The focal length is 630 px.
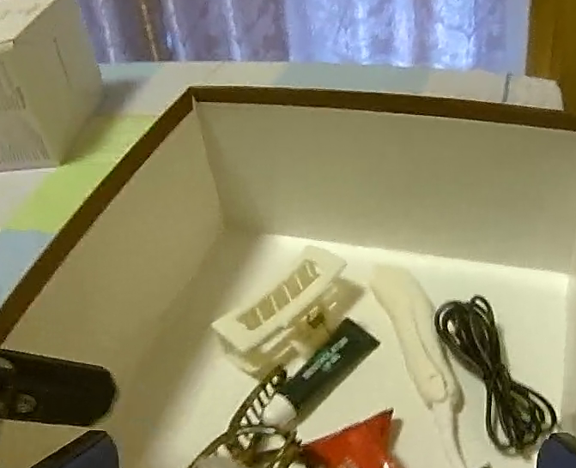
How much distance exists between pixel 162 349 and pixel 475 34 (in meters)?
1.275

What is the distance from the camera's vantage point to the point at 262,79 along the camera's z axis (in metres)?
0.636

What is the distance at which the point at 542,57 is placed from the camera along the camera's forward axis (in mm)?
570

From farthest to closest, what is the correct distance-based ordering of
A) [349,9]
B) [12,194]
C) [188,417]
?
[349,9]
[12,194]
[188,417]

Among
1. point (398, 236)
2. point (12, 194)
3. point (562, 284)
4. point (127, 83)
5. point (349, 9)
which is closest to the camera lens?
point (562, 284)

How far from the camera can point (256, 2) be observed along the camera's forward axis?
1539mm

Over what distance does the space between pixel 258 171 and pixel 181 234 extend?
0.212 ft

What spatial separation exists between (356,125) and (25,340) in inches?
8.50

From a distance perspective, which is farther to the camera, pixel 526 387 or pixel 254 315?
pixel 254 315

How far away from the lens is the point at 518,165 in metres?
0.347

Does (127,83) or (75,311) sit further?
(127,83)

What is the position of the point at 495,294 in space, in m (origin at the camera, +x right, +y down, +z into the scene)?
(0.128, 0.037, 0.383)

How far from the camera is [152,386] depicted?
366 mm

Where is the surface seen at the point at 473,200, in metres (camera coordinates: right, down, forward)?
(0.110, -0.021, 0.374)

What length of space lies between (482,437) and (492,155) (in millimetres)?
156

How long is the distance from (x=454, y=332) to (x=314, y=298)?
0.081 m

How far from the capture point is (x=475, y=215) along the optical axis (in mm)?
381

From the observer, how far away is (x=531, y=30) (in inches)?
21.97

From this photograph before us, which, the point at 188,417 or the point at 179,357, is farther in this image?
the point at 179,357

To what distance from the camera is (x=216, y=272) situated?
1.416 ft

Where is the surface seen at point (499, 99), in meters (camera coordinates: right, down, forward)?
(0.191, -0.126, 0.559)

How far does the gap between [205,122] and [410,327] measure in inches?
7.10

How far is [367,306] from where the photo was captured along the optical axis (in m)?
0.391
